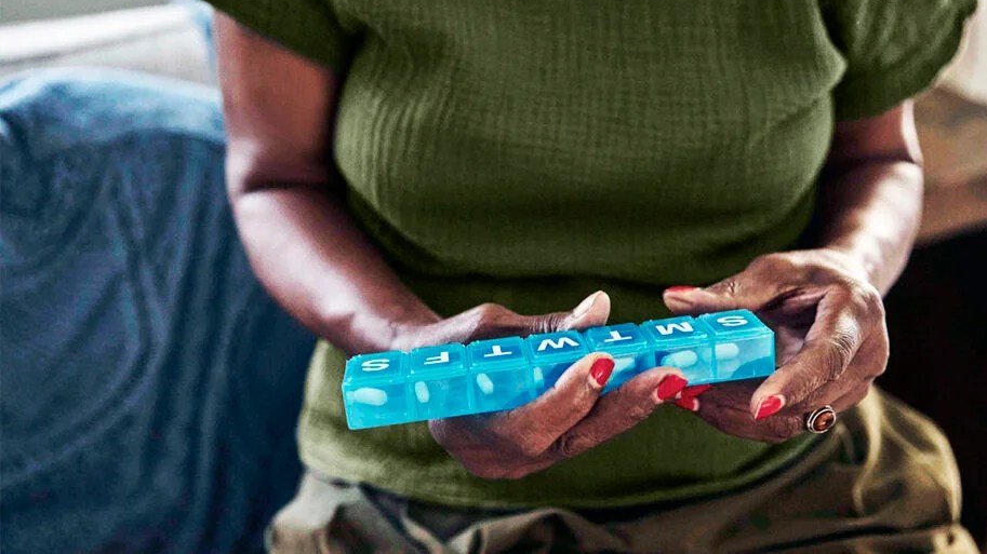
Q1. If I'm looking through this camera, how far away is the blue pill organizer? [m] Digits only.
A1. 0.694

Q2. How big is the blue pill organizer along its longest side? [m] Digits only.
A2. 0.189

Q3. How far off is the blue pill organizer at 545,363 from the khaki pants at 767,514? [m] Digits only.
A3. 0.234

